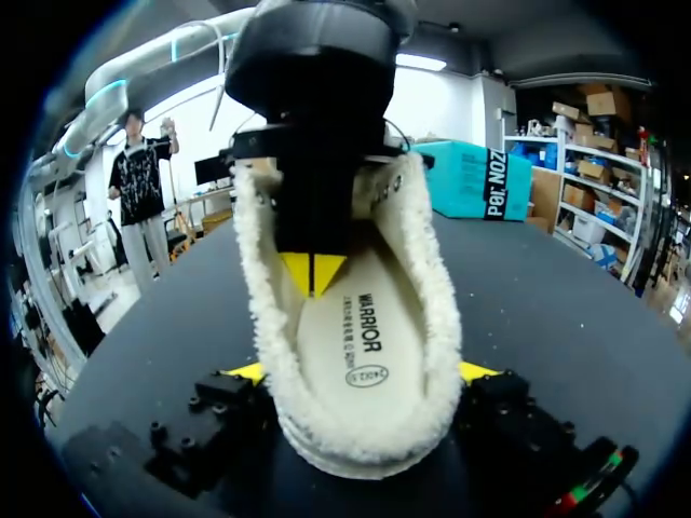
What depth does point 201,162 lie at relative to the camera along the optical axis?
222.4cm

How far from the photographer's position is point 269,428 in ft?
0.240

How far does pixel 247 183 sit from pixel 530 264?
11.55 inches

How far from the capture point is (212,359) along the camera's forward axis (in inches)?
4.52

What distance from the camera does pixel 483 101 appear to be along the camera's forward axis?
254.1 cm

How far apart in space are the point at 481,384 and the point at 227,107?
12.582 ft

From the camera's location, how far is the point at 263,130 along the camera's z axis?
95 millimetres

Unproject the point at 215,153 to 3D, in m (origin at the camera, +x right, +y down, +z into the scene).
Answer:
(-2.125, -1.794, 2.462)

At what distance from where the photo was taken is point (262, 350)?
0.071 m

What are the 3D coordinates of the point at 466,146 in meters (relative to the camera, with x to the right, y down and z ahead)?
(0.188, -0.229, 0.320)

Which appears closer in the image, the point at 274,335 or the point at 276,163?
the point at 274,335

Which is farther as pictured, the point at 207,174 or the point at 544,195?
the point at 207,174

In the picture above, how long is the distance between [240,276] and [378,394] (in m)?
0.197

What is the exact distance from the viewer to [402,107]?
2.681m

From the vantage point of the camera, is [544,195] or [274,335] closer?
[274,335]

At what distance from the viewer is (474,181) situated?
35.5 centimetres

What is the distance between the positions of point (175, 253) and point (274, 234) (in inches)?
105.56
